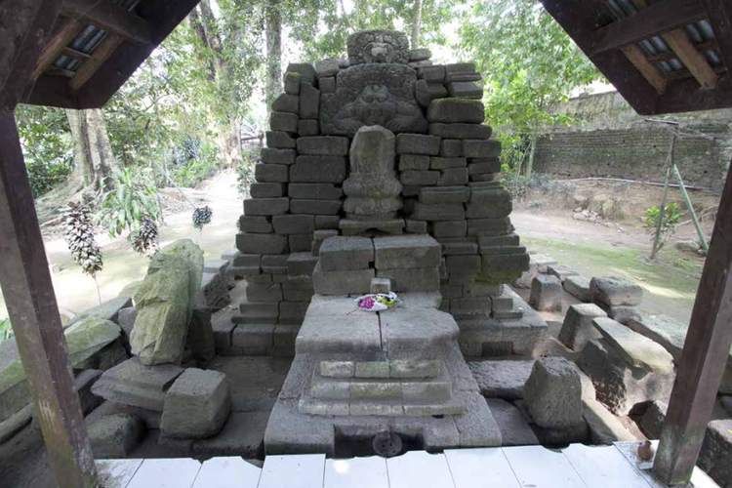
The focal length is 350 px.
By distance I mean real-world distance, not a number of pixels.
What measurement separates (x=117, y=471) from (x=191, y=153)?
76.4 ft

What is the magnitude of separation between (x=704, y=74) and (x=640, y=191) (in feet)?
42.4

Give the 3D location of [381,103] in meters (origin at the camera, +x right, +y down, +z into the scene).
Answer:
(0.17, -1.54, 3.86)

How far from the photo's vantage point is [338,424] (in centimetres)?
232

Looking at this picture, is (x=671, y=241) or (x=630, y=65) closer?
(x=630, y=65)

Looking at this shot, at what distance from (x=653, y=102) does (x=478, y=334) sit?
8.53 ft

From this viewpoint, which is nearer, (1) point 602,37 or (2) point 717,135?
(1) point 602,37

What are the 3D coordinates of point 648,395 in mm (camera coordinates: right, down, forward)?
(2489, 1337, 3082)

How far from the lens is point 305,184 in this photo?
393 cm

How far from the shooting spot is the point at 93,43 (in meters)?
2.36

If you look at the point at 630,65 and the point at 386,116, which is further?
the point at 386,116

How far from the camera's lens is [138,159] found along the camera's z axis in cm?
1208

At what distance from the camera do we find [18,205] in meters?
1.45

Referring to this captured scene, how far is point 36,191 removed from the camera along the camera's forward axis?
1078 cm

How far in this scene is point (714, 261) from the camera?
1.59 meters

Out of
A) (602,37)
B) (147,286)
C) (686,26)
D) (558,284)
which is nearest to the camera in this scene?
(686,26)

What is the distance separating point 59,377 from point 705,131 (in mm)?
16311

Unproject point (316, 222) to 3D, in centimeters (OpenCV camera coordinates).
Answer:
(-56, -25, 398)

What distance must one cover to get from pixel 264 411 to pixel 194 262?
5.27 feet

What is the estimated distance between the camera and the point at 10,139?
4.64 feet

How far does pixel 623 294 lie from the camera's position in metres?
4.61

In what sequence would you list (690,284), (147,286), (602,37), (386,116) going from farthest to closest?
(690,284) > (386,116) > (147,286) > (602,37)

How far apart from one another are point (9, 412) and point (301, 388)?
2534mm
